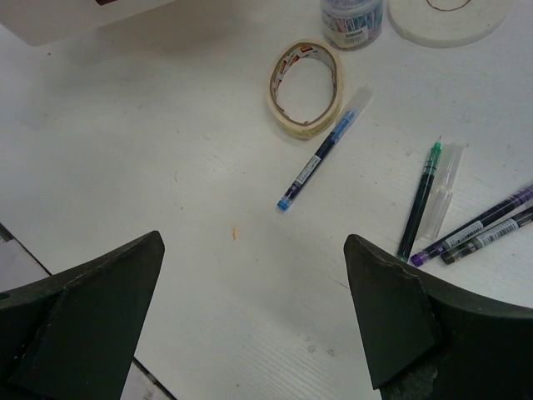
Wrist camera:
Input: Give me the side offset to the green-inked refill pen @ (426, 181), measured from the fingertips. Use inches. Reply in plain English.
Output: To be in line with the green-inked refill pen @ (426, 181), the fingertips should slide 5 inches to the right.
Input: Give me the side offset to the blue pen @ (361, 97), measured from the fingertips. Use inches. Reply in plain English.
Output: To be in line with the blue pen @ (361, 97), the fingertips should slide 4 inches to the right.
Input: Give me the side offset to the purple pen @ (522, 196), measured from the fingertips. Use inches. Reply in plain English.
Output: To be in line with the purple pen @ (522, 196), the fingertips should slide 8 inches to the right.
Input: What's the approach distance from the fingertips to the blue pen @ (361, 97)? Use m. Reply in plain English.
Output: The approach depth from the fingertips to the blue pen @ (361, 97) is about 0.19 meters.
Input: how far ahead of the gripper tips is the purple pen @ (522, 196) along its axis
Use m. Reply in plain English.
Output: For the fingertips to be even with the purple pen @ (522, 196), the arm must advance 0.08 meters.
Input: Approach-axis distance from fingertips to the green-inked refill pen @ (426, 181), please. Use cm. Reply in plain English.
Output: The fingertips would draw even with the green-inked refill pen @ (426, 181) after a forward move of 10 centimeters.
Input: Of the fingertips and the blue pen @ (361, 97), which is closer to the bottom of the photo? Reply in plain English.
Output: The fingertips are nearer the bottom of the photo than the blue pen @ (361, 97).
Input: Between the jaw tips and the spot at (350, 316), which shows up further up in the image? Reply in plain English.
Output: In the image, the jaw tips appear further up.
